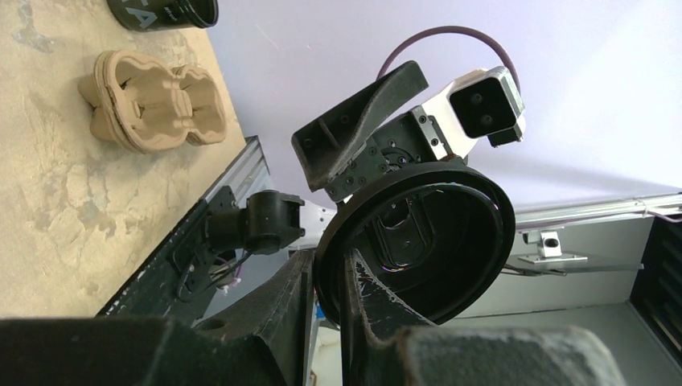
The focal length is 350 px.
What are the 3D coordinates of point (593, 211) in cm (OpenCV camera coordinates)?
(58.0, 3.4, 80.3)

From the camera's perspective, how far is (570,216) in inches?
31.73

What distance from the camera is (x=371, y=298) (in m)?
0.090

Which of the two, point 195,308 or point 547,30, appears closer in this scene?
point 195,308

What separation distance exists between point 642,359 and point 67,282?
147.90 inches

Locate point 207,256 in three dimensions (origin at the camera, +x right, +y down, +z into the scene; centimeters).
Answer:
(-21.2, 9.1, 52.8)

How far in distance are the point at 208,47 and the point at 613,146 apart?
0.848 metres

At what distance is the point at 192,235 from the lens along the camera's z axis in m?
0.499

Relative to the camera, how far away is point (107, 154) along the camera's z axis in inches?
14.98

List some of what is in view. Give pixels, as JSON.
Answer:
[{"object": "black cup", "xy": [165, 11]}]

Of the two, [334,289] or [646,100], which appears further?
[646,100]

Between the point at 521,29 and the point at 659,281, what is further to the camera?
the point at 659,281

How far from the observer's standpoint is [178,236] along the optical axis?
477 mm

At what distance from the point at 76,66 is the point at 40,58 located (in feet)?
0.116

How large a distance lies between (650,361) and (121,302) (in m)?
3.697

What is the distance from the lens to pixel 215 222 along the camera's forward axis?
1.720ft

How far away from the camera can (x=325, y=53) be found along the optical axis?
0.674m

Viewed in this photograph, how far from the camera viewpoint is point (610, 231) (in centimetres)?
293.5
